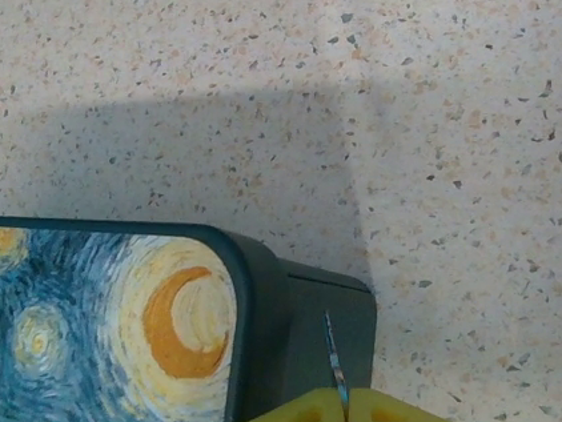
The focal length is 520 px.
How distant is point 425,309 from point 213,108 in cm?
10.9

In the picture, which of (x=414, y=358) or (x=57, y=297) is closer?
(x=57, y=297)

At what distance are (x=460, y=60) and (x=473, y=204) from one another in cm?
4.6

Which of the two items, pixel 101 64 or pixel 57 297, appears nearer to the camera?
pixel 57 297

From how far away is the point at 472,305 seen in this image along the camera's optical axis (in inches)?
5.58

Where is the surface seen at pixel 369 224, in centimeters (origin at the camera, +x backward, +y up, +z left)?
(-16.2, -0.4, -2.8)

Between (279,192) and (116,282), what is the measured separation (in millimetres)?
85

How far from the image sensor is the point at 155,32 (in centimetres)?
22.5

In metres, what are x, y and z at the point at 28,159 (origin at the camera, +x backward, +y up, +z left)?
(-0.247, 0.023, 0.112)

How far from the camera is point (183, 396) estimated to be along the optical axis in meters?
0.09

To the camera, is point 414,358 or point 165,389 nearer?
point 165,389

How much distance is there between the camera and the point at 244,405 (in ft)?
0.28

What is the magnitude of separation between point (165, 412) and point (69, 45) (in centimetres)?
20.5

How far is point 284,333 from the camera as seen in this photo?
0.10 meters

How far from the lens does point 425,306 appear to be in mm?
148

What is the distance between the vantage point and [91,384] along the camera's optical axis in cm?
10.2

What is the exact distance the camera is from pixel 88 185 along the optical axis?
8.85 inches
